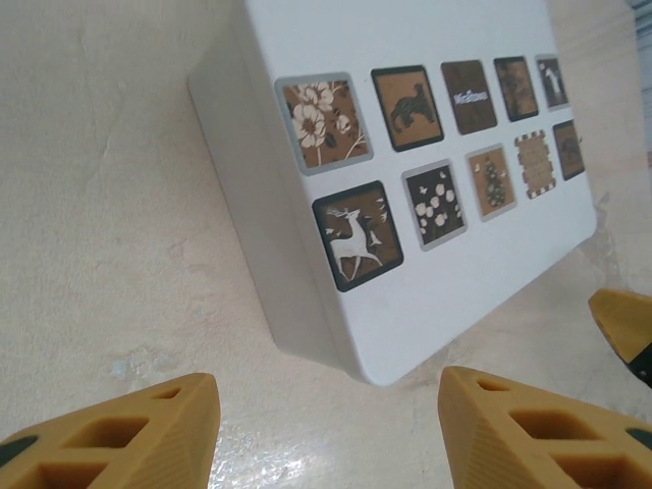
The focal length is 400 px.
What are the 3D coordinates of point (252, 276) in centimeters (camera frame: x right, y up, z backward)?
(-4.0, -2.0, -22.9)

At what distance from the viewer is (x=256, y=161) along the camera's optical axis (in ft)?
0.59

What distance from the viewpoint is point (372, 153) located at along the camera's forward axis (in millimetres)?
175

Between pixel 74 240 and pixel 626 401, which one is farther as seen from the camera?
pixel 626 401

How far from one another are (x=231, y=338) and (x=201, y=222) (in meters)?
0.07

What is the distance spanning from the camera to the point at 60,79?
0.18m

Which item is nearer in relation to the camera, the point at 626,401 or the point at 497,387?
the point at 497,387

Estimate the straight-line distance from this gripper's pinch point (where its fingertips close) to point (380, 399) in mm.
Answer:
199

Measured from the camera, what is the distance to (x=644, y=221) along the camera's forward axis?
57.3cm

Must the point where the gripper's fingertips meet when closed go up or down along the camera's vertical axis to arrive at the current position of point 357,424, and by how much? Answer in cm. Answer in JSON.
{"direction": "down", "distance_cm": 8.6}

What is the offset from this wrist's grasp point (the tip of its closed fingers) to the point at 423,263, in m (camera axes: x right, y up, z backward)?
(0.047, 0.024, -0.094)

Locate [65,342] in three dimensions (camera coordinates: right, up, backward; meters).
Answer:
(-0.115, -0.045, -0.177)

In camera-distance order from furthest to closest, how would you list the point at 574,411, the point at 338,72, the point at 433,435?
the point at 433,435 > the point at 338,72 > the point at 574,411

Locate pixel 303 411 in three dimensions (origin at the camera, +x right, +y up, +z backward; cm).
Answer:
(-1.1, -10.3, -24.0)

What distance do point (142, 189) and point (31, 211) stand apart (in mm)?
48

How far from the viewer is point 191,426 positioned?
77 mm

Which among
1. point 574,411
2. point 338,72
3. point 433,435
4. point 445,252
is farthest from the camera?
point 433,435

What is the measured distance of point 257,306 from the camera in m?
0.23

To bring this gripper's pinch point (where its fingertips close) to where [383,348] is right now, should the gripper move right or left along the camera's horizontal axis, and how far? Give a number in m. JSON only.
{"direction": "right", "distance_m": 0.026}

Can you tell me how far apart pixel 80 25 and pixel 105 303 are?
5.31 inches

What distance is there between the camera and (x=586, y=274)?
46.0cm

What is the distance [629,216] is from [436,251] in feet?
1.68

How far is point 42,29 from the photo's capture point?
182 mm

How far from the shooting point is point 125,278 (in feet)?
0.63

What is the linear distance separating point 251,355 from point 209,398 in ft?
0.46

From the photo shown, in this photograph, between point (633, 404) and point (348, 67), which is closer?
point (348, 67)

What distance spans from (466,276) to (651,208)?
57.9 cm
